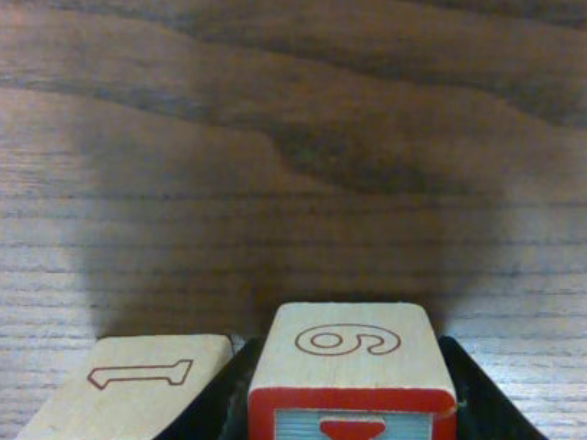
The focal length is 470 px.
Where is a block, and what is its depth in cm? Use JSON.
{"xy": [350, 401], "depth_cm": 6.9}
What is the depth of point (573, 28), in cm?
8.2
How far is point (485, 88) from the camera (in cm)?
8.5
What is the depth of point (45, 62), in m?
0.08
